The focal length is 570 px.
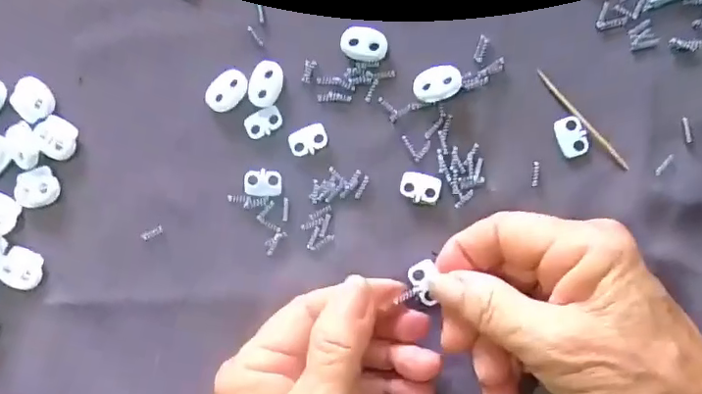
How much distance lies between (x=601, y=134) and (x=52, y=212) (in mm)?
272

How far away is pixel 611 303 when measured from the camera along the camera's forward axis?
0.645ft

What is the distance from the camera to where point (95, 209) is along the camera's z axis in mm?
289

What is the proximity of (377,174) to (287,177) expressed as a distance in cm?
4.4

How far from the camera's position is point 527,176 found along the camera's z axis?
265 millimetres

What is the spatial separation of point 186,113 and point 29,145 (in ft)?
0.263

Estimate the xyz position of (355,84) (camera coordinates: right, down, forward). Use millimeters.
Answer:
(2, -54, 275)

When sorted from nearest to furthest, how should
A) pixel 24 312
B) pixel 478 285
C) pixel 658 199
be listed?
pixel 478 285, pixel 658 199, pixel 24 312

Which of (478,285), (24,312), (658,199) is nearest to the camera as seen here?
(478,285)

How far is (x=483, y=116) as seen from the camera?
0.881ft

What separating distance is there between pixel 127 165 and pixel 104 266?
0.053m

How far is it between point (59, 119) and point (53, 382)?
0.134 meters

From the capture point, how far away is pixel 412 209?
0.885ft

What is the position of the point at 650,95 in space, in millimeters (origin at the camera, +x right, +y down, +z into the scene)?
(137, -47, 260)

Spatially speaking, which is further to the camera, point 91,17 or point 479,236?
point 91,17

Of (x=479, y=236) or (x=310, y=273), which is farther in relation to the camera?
(x=310, y=273)

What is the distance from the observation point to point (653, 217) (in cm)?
25.4

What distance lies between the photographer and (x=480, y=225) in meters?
0.234

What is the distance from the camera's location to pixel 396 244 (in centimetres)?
27.0

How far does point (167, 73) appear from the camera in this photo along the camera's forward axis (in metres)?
0.285

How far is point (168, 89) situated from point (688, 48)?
0.249m

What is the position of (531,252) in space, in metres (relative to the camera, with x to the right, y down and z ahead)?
(0.070, 0.021, 0.219)

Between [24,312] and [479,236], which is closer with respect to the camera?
[479,236]
